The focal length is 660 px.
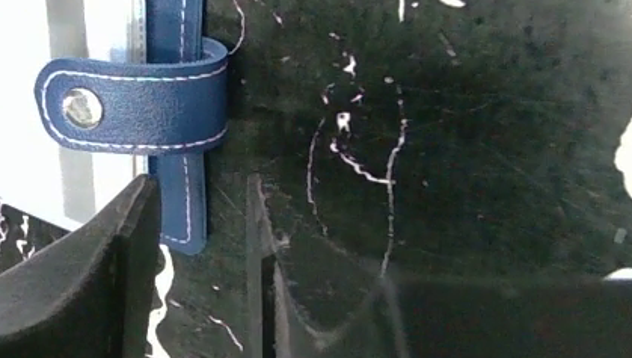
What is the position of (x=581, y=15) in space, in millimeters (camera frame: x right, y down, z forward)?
(48, -30, 122)

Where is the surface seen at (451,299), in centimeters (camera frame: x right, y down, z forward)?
(0.7, 0.7, 3.8)

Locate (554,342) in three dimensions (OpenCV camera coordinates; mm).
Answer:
(12, 8, 35)

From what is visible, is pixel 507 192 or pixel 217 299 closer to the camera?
pixel 507 192

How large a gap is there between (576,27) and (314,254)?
6.7 cm

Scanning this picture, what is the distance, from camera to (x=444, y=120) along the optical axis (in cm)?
14.2

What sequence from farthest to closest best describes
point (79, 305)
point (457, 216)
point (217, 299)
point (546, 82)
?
point (217, 299), point (457, 216), point (546, 82), point (79, 305)

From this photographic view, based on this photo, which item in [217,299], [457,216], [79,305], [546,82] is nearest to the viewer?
[79,305]

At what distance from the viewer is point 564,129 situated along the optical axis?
0.439 ft

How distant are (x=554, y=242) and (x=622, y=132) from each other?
2.8cm

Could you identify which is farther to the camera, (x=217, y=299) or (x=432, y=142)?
(x=217, y=299)

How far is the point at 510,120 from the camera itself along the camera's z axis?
137 mm

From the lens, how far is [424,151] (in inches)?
5.78

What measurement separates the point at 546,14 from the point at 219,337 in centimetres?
13.1

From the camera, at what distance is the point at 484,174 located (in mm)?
144

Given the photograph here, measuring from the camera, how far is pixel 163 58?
5.94 inches

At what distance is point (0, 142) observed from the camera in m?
0.177

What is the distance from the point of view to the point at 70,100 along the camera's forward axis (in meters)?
0.137

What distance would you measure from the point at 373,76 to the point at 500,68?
0.084 ft

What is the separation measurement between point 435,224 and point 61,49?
98mm

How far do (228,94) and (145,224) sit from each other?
0.040 metres

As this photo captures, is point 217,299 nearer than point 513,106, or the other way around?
point 513,106

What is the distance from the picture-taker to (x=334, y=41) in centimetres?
14.1
